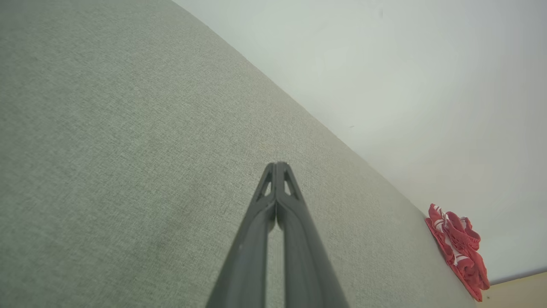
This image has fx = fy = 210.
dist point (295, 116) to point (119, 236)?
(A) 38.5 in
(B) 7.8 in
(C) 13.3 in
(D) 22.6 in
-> C
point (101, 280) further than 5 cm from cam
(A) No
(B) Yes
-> B
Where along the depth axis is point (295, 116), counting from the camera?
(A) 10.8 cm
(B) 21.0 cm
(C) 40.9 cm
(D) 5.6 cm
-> C
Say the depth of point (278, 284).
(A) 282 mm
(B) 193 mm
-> B
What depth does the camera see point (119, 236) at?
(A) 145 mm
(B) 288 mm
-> A
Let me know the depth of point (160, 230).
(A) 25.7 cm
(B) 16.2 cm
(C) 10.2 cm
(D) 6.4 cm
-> B
